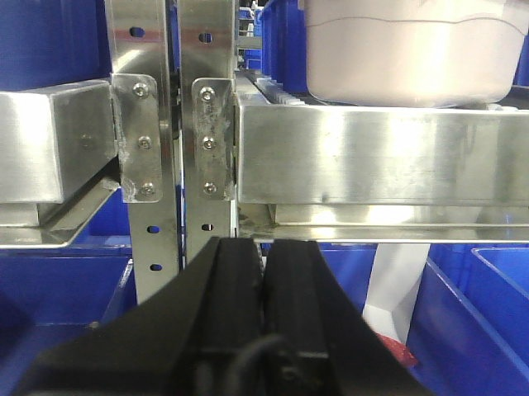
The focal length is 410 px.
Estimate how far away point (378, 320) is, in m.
0.92
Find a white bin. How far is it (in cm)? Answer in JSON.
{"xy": [378, 53], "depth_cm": 44.4}
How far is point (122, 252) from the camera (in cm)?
83.3
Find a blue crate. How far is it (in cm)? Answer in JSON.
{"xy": [52, 296], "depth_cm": 85.9}
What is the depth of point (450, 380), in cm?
79.1
